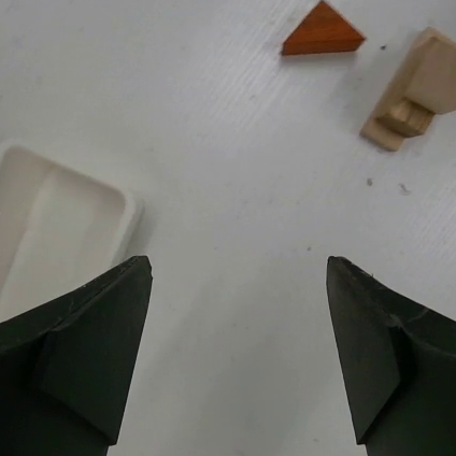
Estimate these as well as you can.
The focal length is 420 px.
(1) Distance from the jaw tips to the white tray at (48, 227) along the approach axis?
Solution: Around 0.125 metres forward.
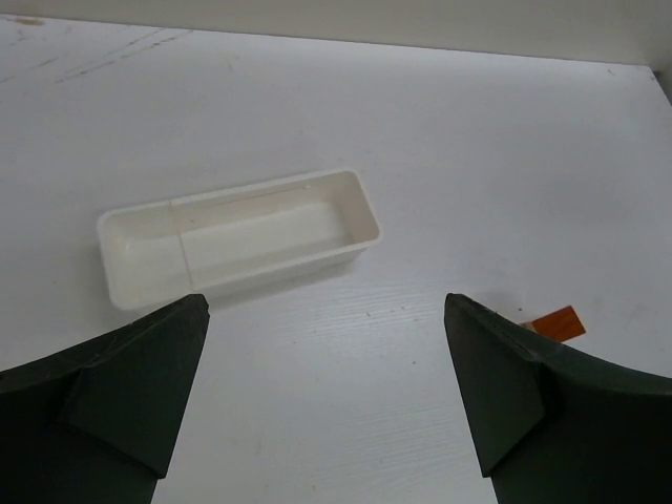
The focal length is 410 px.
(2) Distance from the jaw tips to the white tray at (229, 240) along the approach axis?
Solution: Around 0.222 metres forward.
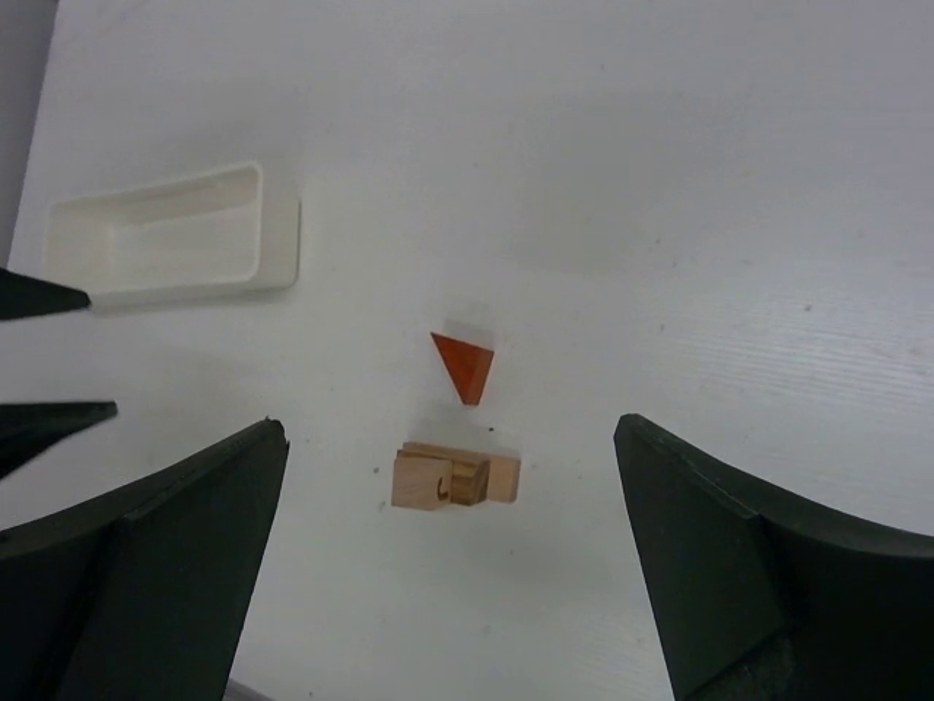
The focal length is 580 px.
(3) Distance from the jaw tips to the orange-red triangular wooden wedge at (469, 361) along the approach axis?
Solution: Around 0.175 metres forward.
